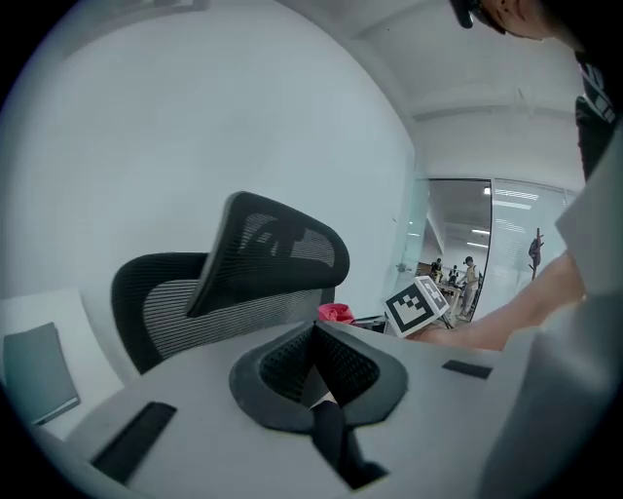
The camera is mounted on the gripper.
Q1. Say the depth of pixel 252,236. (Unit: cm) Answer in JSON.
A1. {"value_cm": 18.9}

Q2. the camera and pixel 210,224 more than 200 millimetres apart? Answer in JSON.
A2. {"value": true}

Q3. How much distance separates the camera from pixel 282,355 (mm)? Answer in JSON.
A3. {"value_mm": 70}

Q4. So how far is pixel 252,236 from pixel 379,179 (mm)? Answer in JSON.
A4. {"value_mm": 1106}

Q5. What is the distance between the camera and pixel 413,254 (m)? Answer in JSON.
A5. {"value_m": 1.557}

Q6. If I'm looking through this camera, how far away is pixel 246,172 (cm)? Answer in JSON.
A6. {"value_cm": 46.5}

